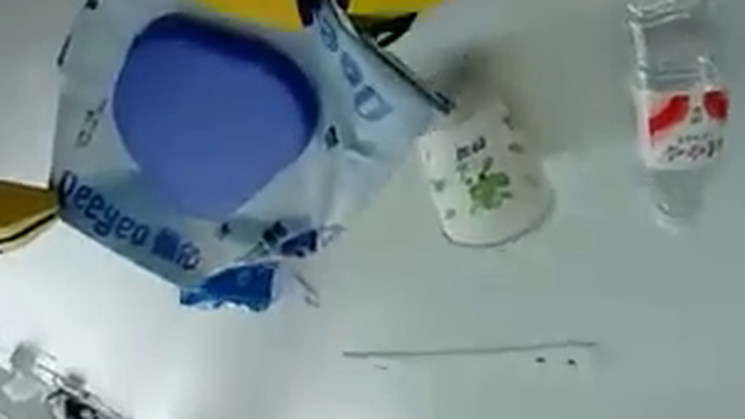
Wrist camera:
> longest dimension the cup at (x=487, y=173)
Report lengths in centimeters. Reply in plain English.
It measures roughly 9.4 cm.
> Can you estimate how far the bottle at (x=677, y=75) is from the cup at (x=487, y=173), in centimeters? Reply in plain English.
11.2 cm or so.
